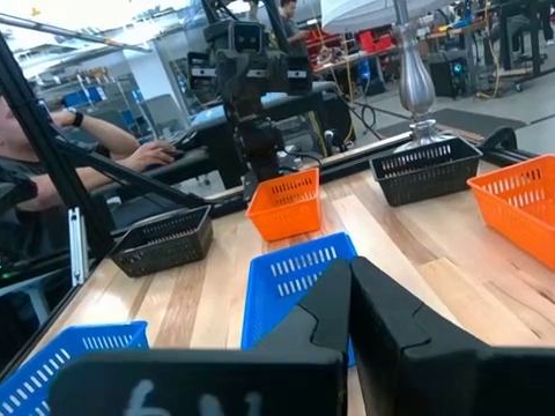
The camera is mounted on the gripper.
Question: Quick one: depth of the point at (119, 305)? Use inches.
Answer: 21.8 in

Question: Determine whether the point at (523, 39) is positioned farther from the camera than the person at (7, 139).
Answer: Yes

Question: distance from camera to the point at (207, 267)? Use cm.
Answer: 57.8 cm

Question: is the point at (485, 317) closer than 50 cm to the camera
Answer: Yes

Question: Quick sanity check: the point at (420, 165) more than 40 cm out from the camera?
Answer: Yes

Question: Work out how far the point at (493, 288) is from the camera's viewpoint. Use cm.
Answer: 33.6 cm

